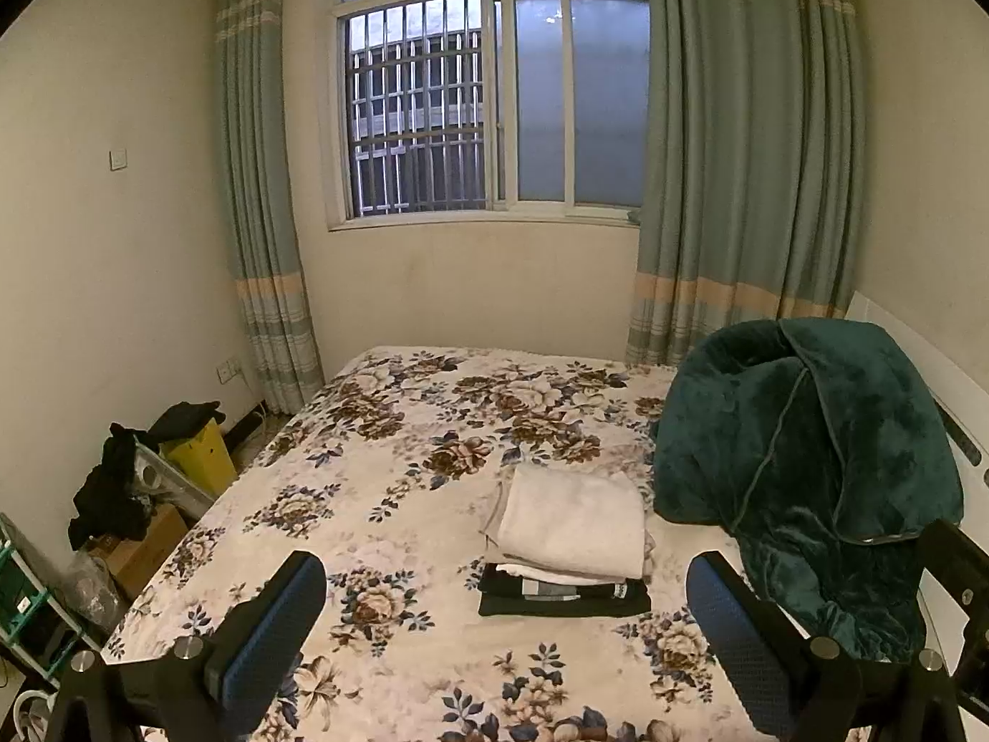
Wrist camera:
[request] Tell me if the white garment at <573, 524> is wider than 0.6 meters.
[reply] No.
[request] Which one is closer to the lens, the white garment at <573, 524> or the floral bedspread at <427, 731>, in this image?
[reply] The floral bedspread.
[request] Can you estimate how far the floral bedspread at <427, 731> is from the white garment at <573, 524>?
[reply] Around 0.425 meters.
